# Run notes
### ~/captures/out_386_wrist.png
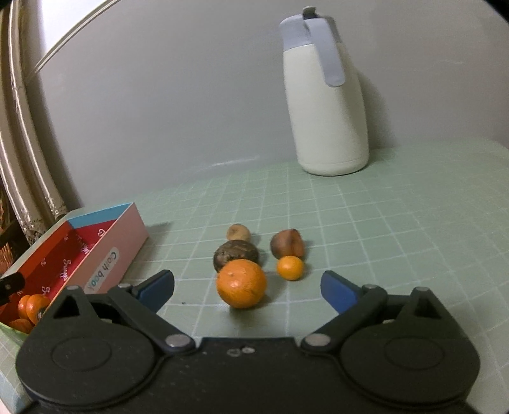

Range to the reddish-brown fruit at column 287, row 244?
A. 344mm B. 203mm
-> B. 203mm
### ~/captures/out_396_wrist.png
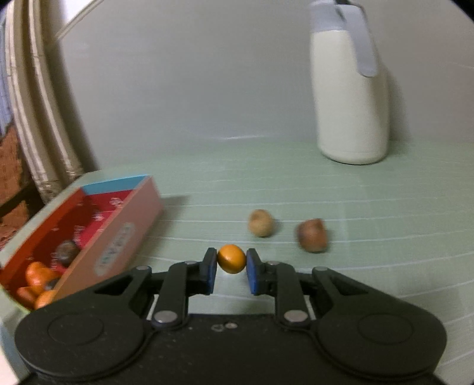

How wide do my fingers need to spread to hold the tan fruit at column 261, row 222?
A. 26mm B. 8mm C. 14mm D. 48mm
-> A. 26mm
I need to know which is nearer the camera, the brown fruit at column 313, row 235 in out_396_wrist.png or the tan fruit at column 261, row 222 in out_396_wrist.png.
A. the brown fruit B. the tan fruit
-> A. the brown fruit
